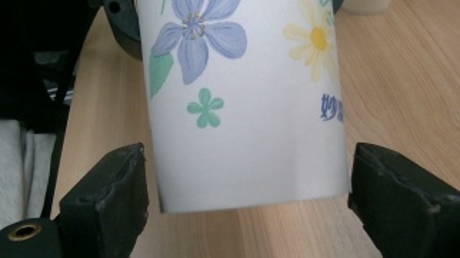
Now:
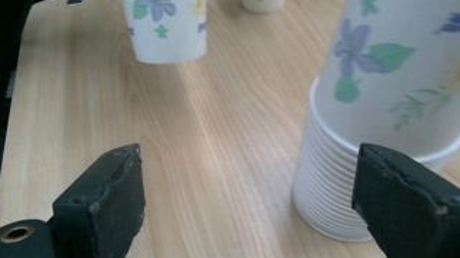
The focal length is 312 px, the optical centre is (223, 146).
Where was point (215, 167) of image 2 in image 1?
[300, 218]
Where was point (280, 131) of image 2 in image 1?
hidden
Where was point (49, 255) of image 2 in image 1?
on the gripper
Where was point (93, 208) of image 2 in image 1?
on the gripper
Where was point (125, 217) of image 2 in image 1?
on the gripper
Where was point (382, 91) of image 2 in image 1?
out of view
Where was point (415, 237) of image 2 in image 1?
on the gripper
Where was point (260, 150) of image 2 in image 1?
hidden
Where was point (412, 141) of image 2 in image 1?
out of view
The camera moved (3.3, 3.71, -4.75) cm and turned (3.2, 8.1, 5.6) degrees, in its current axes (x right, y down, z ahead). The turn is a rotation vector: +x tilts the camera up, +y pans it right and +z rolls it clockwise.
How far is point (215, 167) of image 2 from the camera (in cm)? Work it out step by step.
In image 1: (300, 218)
Lens distortion: small
Without the rotation = (300, 218) rotated by (-3.2, -8.1, -5.6) degrees = (263, 229)
Disparity in y = 229 - 167 = 62 px
Pixels from centre = 229 - 146 = 83 px
Depth = (focal length · move down - pixels from centre · move ahead) / disparity = (312 · 3.71 - 83 · (-4.75)) / 62 = (1157.52 - (-394.25)) / 62 = 1551.77 / 62 = 25.0 cm
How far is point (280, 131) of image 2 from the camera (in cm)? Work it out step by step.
In image 1: hidden, so can't triangulate
Depth ≈ 26.8 cm
